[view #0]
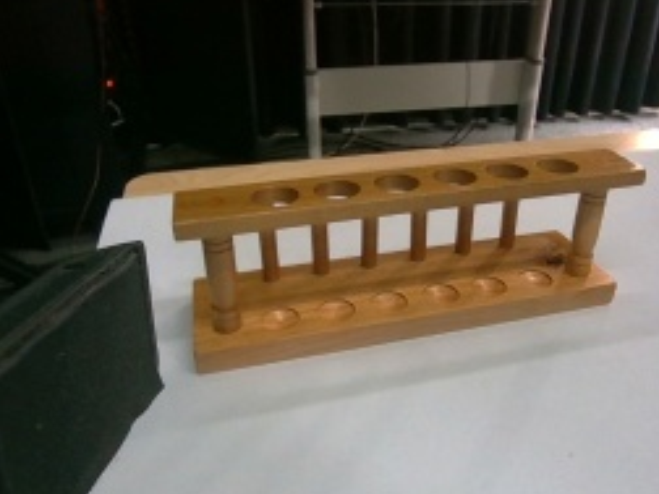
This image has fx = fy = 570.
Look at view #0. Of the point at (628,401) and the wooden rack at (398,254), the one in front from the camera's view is the point at (628,401).
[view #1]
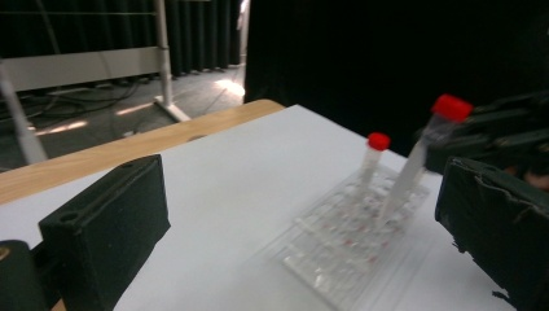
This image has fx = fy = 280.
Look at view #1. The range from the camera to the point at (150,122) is one hundred sixty-six centimetres.
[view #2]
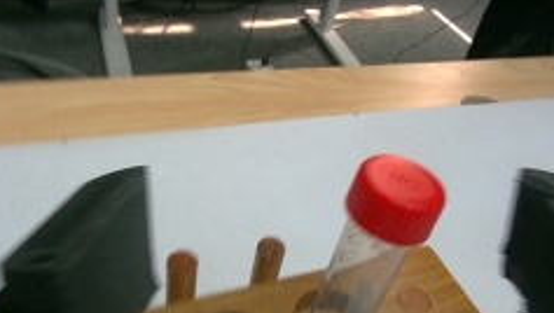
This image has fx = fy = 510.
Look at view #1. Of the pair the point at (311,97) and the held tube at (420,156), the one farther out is the point at (311,97).
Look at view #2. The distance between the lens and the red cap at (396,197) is eleven centimetres.
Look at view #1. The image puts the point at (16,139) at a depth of one hundred thirty-nine centimetres.
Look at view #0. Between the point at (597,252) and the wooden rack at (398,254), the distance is fourteen centimetres.
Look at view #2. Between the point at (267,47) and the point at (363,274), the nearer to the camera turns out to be the point at (363,274).
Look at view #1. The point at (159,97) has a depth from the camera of one hundred eighty-seven centimetres.
